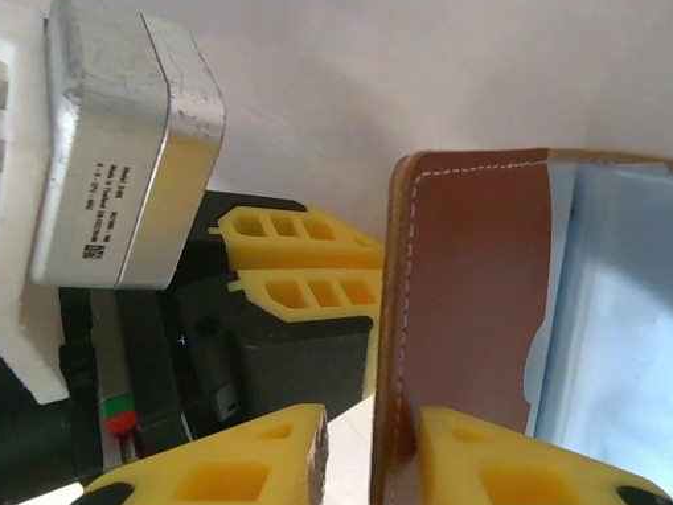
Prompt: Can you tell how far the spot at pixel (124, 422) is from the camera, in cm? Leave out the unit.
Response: 11.0

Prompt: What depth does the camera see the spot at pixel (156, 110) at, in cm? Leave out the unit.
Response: 8.4

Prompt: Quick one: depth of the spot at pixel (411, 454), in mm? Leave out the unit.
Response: 93

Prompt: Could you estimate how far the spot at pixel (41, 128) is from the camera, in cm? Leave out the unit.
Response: 8.1

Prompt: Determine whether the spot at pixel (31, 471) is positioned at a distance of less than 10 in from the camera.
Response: Yes.

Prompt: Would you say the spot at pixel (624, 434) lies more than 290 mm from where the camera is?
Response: No.

